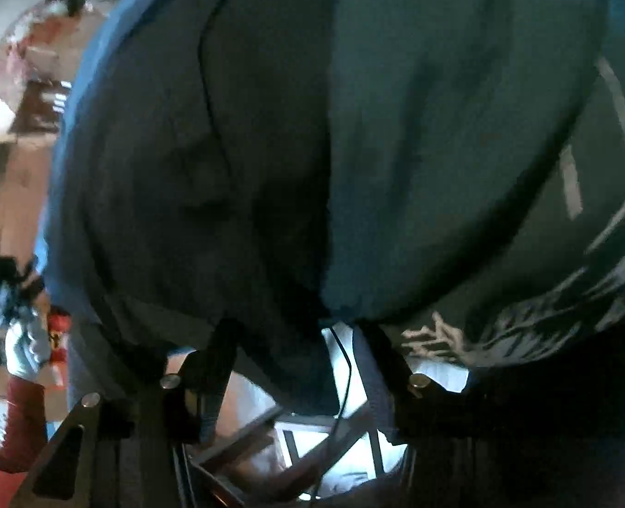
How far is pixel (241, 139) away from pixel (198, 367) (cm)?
8.1 cm

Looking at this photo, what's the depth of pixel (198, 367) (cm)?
8.2 cm

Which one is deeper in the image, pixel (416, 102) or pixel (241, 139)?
Pixel (241, 139)

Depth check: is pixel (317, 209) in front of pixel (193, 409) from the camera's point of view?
Nope

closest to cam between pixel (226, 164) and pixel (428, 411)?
Pixel (428, 411)

